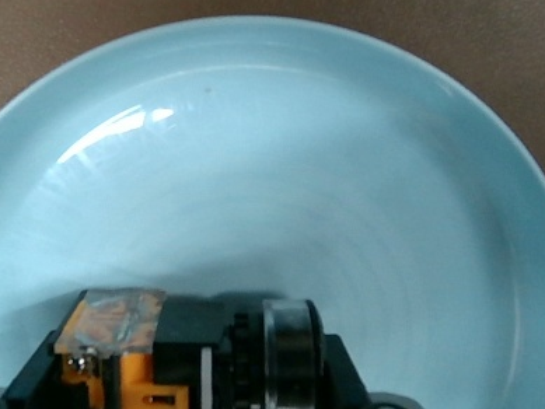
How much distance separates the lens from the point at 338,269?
15.6cm

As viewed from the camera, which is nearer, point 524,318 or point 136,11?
point 136,11

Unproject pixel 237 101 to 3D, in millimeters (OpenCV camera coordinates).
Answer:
(-9, -27, 140)

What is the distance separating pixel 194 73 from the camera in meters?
0.135

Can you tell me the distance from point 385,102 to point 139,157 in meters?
0.066

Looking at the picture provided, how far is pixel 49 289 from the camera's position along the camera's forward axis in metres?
0.150

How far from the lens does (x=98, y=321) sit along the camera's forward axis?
0.445 feet

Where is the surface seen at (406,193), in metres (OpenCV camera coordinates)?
(0.037, -0.003, 0.153)

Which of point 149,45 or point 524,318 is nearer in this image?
point 149,45

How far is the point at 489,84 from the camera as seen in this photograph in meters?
0.156

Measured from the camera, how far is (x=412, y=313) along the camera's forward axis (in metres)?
0.161

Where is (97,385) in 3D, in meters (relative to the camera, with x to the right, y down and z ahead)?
(-0.041, 0.042, 0.127)

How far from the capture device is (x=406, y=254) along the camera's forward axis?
6.15 inches

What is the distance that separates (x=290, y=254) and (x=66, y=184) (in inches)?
2.53

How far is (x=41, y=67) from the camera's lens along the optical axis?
0.141 meters

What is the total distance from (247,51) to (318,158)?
35 mm

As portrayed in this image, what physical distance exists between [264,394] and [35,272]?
0.071 m

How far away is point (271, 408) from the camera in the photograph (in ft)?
0.434

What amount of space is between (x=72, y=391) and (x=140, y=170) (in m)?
0.057

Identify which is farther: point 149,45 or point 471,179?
point 471,179
